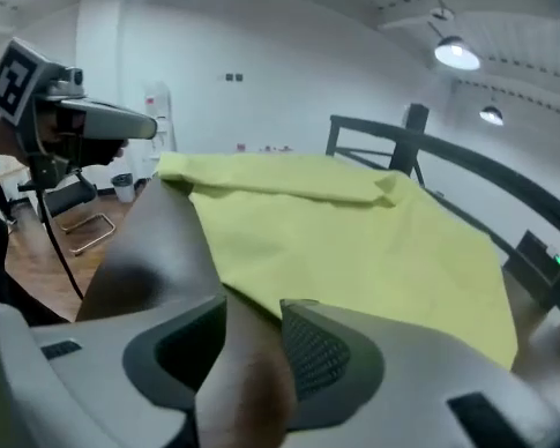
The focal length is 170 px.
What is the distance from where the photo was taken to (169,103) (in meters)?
1.482

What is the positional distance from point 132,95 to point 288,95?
192.2cm

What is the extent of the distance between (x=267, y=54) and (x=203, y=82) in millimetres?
847

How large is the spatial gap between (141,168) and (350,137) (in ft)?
9.995

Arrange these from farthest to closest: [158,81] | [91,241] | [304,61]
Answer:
[304,61], [158,81], [91,241]

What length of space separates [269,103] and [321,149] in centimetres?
104.1

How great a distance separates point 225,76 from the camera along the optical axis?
5.171 ft

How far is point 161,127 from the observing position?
4.757 ft

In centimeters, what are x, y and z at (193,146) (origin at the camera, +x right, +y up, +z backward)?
(-107.3, 98.6, -189.2)

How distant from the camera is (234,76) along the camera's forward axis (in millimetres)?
1613

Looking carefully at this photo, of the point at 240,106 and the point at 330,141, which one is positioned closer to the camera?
the point at 330,141

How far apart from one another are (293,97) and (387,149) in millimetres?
2032

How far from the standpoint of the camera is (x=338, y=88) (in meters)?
2.057

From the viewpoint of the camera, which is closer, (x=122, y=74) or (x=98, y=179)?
(x=122, y=74)

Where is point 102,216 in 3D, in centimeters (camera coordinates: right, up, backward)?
(-175.4, 4.6, -120.6)

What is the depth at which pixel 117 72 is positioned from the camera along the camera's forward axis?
96.3cm

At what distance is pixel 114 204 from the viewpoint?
1.398 metres

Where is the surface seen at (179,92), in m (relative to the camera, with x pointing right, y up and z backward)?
(-1.113, 1.517, -1.480)

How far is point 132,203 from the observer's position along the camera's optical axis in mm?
1453

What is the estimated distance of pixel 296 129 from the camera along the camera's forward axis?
2.236m

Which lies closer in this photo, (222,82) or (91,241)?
(91,241)

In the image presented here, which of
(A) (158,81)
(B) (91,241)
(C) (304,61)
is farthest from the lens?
(C) (304,61)

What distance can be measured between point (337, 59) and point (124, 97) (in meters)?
2.774
